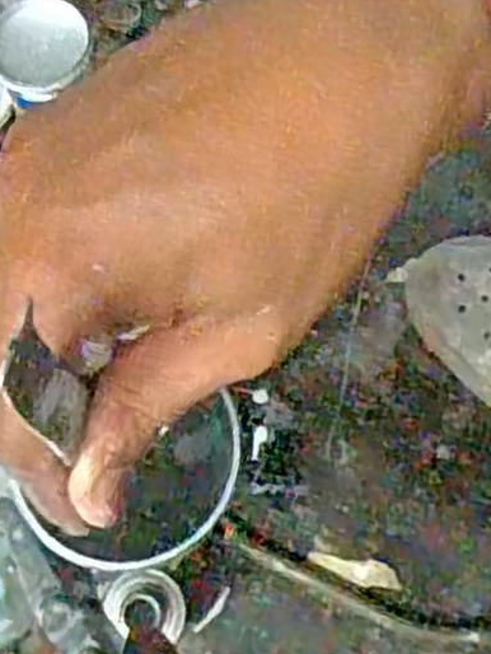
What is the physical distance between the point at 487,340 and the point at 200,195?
0.553 m

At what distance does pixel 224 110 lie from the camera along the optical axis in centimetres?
19.3

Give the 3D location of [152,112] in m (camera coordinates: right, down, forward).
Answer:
(-0.020, -0.046, 0.197)

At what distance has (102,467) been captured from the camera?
0.762 ft

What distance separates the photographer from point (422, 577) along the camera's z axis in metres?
0.723

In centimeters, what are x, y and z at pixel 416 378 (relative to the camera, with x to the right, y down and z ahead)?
(13.5, 3.9, 75.4)

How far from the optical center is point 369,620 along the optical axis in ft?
2.314

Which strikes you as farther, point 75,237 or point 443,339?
point 443,339

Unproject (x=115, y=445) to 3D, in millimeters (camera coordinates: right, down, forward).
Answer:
(-32, 29, 232)

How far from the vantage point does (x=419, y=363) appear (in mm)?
754

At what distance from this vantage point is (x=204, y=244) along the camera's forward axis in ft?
0.635

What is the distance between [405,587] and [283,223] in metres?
0.575

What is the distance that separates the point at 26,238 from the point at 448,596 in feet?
1.960

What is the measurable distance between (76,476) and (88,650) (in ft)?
0.510

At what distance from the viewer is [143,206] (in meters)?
0.193

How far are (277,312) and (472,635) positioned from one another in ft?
1.846

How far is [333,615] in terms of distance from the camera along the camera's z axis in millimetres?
706

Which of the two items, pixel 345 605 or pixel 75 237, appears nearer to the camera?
pixel 75 237

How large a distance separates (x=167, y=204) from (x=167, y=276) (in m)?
0.015

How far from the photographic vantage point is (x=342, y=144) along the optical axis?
194 mm
